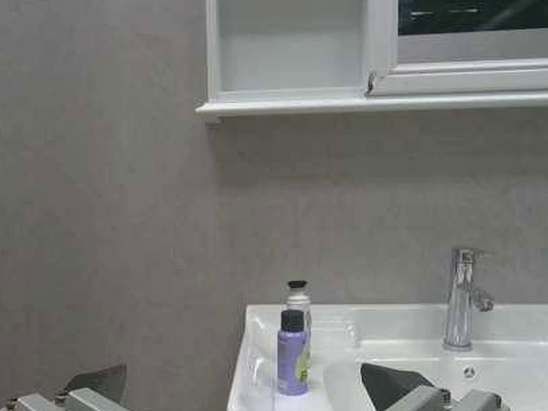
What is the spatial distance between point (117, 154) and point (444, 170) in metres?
0.641

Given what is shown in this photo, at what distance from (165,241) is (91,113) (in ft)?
0.979

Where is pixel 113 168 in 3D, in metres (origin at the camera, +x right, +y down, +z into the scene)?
(-0.326, -0.076, 1.052)

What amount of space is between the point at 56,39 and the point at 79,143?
211mm

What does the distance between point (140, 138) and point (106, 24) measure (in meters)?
0.231

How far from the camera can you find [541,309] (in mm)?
1049

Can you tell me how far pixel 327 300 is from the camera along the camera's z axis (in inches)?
41.89

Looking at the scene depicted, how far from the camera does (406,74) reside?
93.5cm

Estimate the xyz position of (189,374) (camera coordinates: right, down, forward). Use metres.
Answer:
(-0.177, 0.354, 1.068)

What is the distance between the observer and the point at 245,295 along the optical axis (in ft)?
3.487

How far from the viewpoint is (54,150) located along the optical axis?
1.051 metres

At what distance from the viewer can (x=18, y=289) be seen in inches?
41.69

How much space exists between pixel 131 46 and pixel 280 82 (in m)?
0.302

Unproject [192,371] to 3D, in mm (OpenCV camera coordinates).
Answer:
(-171, 349, 1069)

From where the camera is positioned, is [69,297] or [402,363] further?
[69,297]

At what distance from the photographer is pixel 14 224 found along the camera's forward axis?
41.50 inches

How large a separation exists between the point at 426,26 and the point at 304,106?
0.253 meters

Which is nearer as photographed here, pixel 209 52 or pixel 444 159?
pixel 209 52

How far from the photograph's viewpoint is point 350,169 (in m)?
1.054

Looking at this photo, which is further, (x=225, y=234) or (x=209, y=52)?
(x=225, y=234)

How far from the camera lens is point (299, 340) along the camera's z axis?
75.6 cm
